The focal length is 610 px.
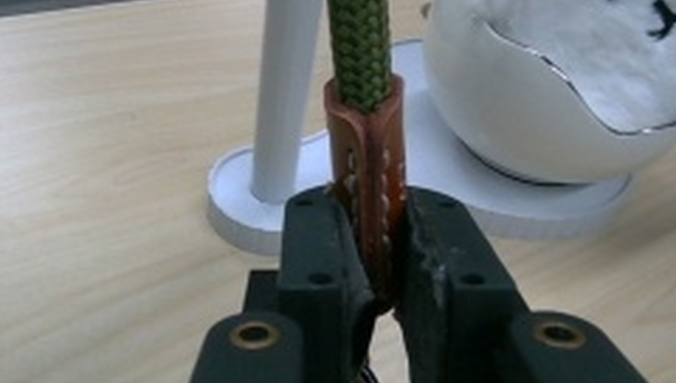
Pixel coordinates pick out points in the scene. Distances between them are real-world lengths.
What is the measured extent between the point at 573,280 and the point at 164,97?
0.232 meters

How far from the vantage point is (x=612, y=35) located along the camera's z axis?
0.885 feet

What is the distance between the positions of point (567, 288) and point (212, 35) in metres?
0.262

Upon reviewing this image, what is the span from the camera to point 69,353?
217mm

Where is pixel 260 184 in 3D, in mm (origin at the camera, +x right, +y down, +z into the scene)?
(-34, -3, 268)

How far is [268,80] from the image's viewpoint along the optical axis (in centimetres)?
23.3

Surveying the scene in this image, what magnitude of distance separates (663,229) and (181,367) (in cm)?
25.5

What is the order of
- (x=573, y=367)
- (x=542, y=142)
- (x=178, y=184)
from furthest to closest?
(x=178, y=184) → (x=542, y=142) → (x=573, y=367)

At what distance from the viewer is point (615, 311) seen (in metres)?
0.278

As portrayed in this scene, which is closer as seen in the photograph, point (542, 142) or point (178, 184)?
point (542, 142)

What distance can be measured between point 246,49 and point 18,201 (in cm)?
17.6

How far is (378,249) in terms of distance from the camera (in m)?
0.093

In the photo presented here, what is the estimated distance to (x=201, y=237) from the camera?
26.8 cm

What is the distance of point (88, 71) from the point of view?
0.344m

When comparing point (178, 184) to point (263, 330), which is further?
point (178, 184)

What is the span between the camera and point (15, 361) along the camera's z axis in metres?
0.212

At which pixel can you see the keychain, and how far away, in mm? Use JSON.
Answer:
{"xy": [359, 26], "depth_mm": 76}

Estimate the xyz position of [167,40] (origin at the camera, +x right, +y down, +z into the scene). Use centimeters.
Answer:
(-10.7, -9.4, 38.0)
